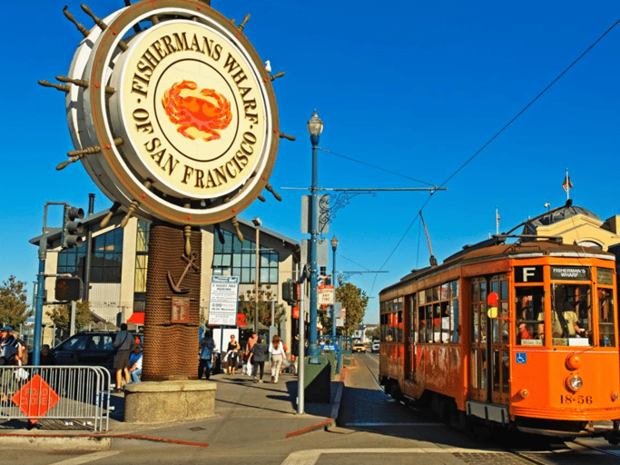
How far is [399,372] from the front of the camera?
17401 millimetres

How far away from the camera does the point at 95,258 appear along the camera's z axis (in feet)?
177

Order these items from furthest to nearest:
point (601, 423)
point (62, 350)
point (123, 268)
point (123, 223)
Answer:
point (123, 268) > point (62, 350) > point (123, 223) > point (601, 423)

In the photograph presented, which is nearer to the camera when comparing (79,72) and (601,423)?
(601,423)

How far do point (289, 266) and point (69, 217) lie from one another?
131ft

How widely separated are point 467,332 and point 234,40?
754cm

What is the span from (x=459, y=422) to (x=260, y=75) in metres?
8.12

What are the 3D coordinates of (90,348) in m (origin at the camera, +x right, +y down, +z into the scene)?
(-6.87, 3.62, 21.44)

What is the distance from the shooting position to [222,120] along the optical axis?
13.9m

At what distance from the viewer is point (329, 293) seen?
21613mm

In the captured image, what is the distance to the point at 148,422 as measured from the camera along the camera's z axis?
41.7 ft

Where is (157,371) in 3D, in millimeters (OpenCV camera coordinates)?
(-2902, 2634, 13049)

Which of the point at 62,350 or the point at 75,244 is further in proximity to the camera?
the point at 62,350

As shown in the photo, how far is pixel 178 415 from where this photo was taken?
1310cm

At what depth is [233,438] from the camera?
11.8 meters

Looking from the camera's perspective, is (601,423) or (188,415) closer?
(601,423)

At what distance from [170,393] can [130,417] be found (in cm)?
83

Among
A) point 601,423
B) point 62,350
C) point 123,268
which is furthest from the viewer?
point 123,268

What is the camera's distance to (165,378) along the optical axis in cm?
1314

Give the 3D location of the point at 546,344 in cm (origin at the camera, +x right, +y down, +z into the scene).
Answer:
(355, 168, 1031)

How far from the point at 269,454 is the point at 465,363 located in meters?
3.70

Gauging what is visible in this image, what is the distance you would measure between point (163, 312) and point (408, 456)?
5591 mm

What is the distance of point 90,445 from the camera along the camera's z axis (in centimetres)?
1116
